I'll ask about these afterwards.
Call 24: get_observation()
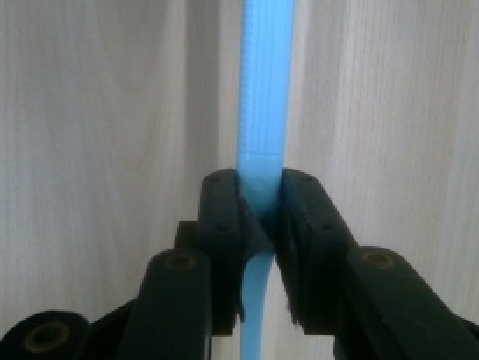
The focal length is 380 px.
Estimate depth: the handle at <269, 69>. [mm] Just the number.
80
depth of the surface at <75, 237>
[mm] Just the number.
156
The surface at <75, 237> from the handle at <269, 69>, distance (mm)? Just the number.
116
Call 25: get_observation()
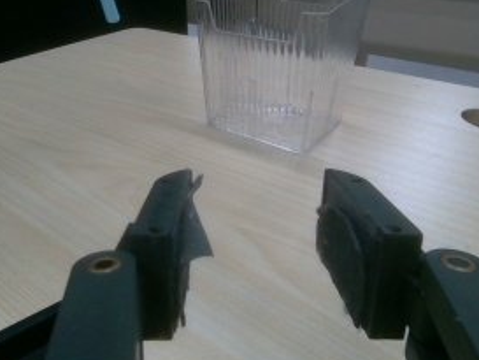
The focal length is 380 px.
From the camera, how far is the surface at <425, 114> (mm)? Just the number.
358
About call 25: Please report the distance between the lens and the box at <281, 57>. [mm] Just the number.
262
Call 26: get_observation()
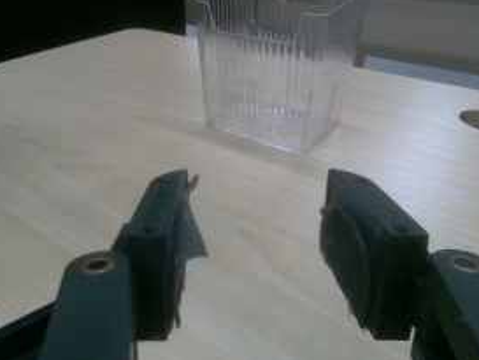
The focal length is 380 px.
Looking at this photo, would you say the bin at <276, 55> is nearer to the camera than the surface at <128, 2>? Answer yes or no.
Yes
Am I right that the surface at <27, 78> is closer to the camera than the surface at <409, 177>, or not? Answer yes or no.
No
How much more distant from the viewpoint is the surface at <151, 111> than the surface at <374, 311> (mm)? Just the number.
282
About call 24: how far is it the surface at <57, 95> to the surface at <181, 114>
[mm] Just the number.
48
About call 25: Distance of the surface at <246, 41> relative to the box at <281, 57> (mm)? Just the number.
30
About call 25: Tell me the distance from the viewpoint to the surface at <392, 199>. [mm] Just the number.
254
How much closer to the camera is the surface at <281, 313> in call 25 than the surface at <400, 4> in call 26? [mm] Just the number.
1112
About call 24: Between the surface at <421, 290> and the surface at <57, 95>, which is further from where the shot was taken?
surface at <57, 95>
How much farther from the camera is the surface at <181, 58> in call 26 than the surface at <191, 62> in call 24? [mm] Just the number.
341
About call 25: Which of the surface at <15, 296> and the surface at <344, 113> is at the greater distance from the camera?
surface at <344, 113>
